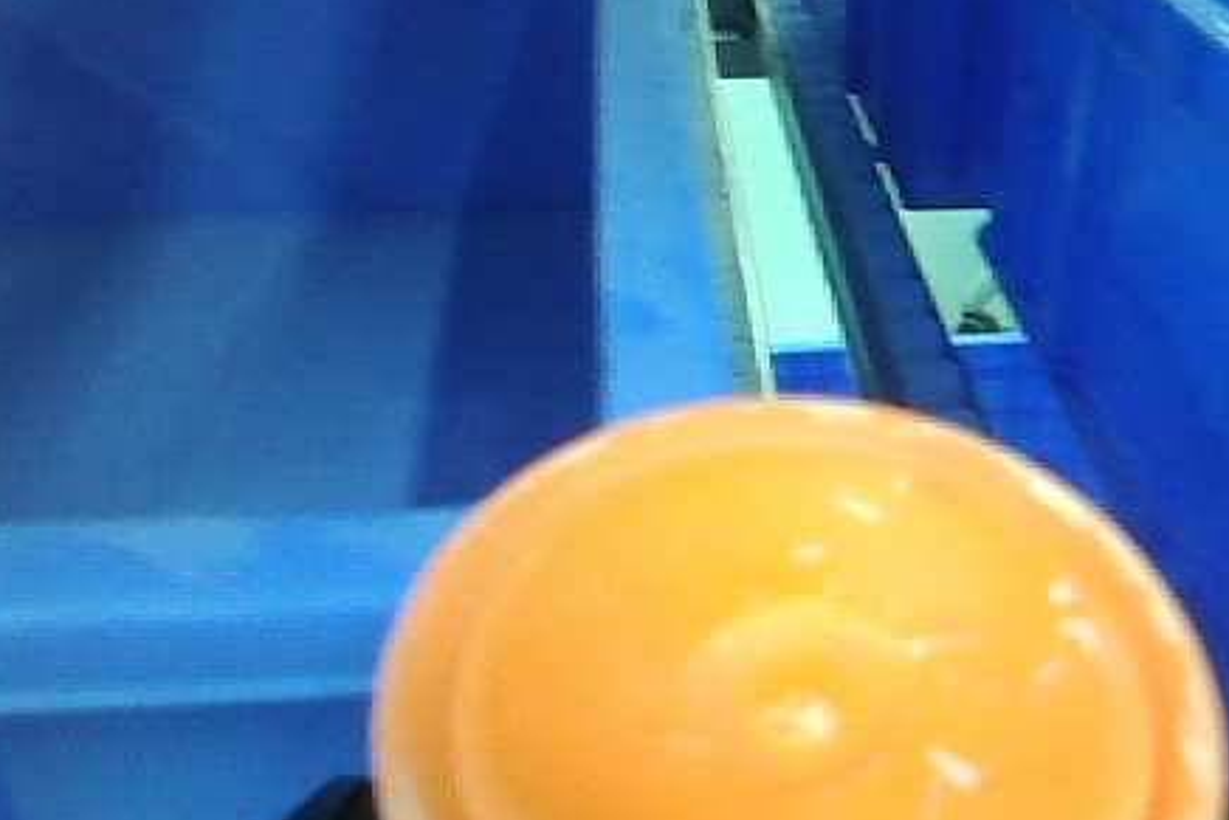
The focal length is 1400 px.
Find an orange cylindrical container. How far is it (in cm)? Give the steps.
Location: (807, 759)
Edges: (379, 801), (1224, 801)
Apparent size = 1224 − 379 = 845 px
Actual size ≈ 4.6 cm
Depth = focal length × actual size ÷ apparent size = 1400 × 4.6 ÷ 845 = 7.6 cm
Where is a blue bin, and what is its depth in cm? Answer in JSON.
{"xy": [300, 204], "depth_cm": 56.9}
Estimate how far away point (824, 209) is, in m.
0.649
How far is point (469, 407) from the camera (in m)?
0.463
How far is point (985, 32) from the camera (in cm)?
55.8
